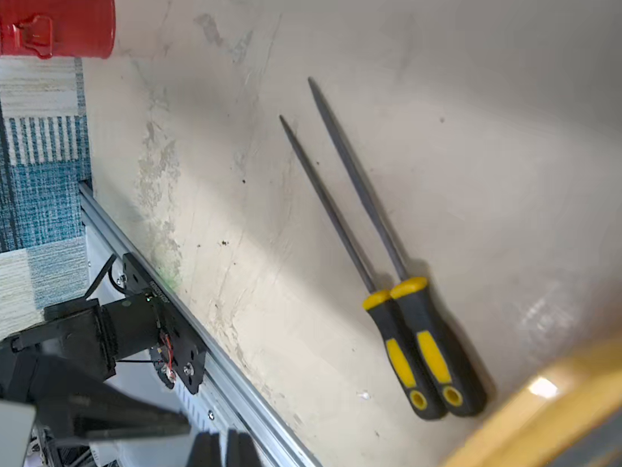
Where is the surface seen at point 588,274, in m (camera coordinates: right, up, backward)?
(0.095, -0.014, -0.163)

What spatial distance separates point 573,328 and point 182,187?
0.983ft

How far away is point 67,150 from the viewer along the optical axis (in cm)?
57.0

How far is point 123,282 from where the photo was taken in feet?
1.610

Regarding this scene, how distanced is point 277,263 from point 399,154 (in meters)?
0.117

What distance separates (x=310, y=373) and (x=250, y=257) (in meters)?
0.092

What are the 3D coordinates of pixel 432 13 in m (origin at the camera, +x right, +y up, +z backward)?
(0.048, 0.087, -0.179)

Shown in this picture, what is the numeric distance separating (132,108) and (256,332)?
0.903 feet

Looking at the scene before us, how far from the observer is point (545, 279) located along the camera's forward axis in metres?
0.172

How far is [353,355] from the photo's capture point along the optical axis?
24.7cm

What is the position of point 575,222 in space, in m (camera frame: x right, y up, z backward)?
(0.091, 0.003, -0.162)

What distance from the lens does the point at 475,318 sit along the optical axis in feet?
0.633

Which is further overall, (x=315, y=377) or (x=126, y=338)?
(x=126, y=338)

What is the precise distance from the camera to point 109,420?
171mm

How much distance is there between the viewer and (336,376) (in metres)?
0.261

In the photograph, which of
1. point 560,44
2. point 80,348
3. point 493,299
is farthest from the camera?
point 80,348

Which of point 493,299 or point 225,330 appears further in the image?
point 225,330

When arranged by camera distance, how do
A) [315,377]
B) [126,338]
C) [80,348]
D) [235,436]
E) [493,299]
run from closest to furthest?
[235,436], [493,299], [315,377], [80,348], [126,338]

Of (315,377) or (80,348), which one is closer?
(315,377)

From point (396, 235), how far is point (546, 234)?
0.203 ft

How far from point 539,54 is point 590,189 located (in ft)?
0.156

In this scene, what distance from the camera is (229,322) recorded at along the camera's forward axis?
34.3cm

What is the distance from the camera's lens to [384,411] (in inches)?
9.41
